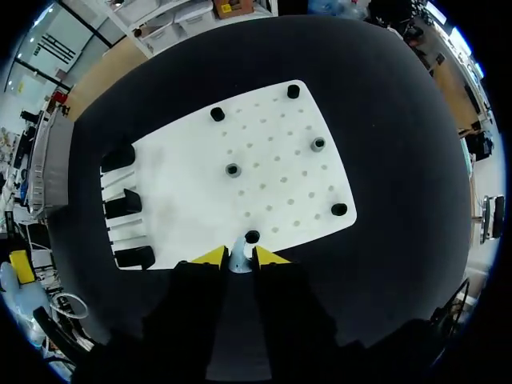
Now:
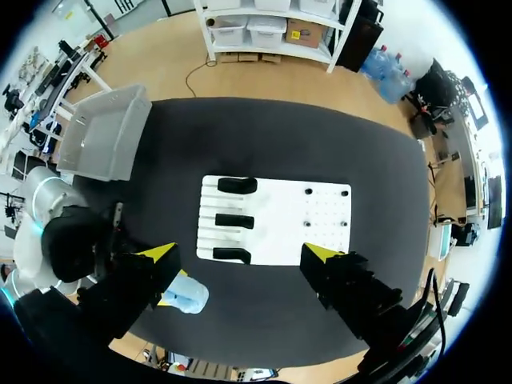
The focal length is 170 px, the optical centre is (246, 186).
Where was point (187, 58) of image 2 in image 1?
hidden
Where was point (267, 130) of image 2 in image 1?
[158, 77]
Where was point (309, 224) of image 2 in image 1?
[235, 169]
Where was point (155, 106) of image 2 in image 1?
[76, 124]
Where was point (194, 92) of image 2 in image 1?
hidden
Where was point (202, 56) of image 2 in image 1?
hidden
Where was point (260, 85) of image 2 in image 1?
hidden
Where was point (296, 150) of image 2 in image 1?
[195, 76]
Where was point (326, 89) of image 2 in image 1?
hidden
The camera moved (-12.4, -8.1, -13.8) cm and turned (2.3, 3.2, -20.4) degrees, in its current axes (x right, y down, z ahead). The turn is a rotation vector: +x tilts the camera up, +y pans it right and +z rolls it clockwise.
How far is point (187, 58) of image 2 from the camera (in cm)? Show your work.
Match in image 1: hidden, so can't triangulate
Estimated depth ~ 133.5 cm
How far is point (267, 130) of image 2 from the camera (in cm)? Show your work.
Match in image 1: (158, 77)
Lens distortion: too large to triangulate
Estimated depth ~ 33.4 cm
